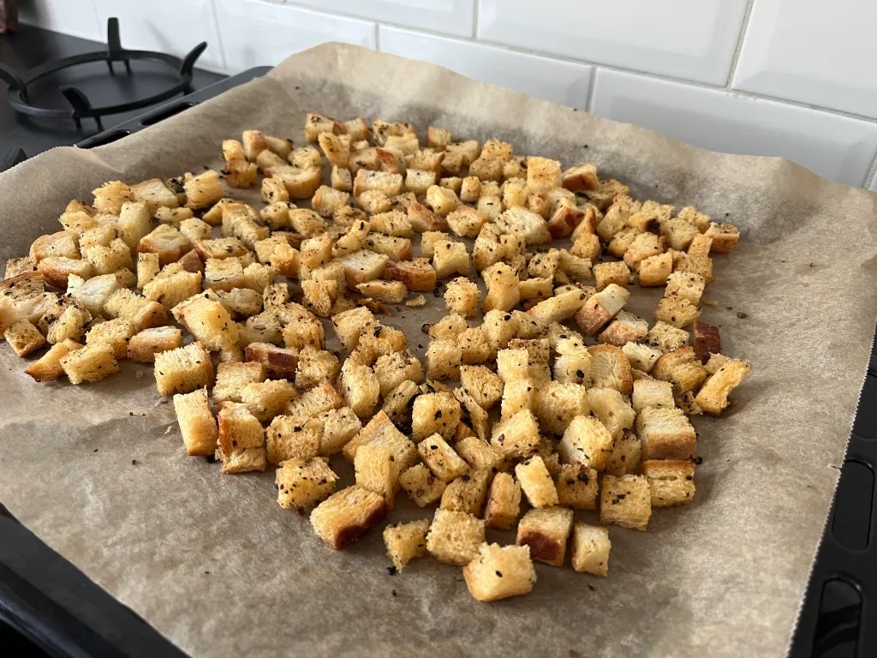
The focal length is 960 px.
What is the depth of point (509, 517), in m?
0.308
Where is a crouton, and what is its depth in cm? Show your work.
Position in the image: (348, 515)
Endpoints: (314, 531), (382, 498)
Size in pixels = √((382 - 314)² + (531 - 498)²) = 76 px
Actual size ≈ 2.4 cm
Distance from the camera = focal length · actual size / size in pixels = 960 · 2.4 / 76 = 30.3 cm
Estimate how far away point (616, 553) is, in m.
0.301
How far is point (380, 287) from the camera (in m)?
0.384
